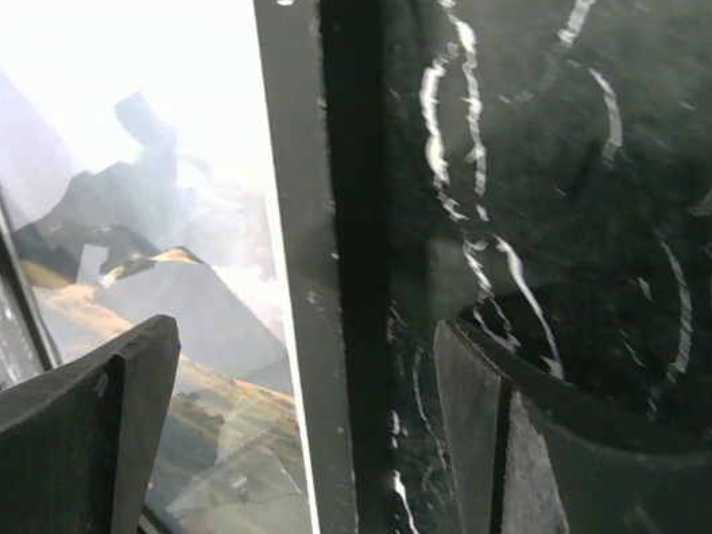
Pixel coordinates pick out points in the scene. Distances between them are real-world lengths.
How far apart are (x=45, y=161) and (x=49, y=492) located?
25.9cm

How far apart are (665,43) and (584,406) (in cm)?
5.9

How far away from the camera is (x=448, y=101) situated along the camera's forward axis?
0.126 m

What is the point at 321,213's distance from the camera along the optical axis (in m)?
0.146

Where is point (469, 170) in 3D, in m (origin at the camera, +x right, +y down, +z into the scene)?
(0.025, -0.021, 0.130)

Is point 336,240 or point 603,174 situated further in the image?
point 336,240

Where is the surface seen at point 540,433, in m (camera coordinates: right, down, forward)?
(0.025, 0.022, 0.079)

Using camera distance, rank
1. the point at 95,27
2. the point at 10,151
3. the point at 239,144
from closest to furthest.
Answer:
the point at 239,144, the point at 95,27, the point at 10,151

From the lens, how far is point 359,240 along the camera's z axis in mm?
153

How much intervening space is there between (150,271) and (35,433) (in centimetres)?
19.3

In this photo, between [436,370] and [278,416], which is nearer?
[436,370]

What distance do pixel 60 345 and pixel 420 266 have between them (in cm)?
37.1

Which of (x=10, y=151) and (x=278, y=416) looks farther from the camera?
(x=10, y=151)

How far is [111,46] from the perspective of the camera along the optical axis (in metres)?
0.205

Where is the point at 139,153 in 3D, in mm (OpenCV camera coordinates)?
(-84, -44, 224)

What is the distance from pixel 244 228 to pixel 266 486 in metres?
0.137

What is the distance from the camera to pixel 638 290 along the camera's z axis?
4.54 inches

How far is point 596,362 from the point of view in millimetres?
128

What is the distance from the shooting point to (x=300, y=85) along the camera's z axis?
132 millimetres

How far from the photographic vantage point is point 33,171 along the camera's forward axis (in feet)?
1.025

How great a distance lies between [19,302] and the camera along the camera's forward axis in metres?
0.453

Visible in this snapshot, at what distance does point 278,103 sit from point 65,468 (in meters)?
0.089

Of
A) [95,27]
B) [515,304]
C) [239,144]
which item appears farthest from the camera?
[95,27]
